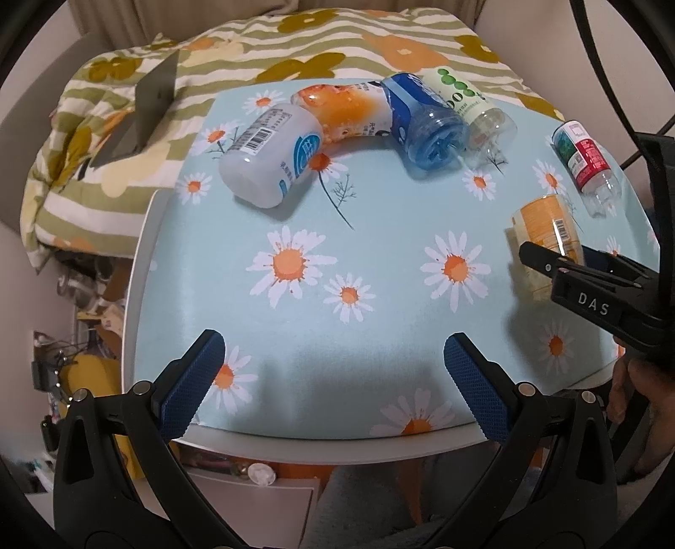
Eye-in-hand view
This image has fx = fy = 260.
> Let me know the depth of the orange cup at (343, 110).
0.195 metres.
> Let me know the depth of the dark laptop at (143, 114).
0.443 metres.
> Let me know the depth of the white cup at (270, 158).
0.168 metres.
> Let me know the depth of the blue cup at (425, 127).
0.181 metres.
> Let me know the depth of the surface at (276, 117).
0.178 metres.
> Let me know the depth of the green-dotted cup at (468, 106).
0.195 metres.
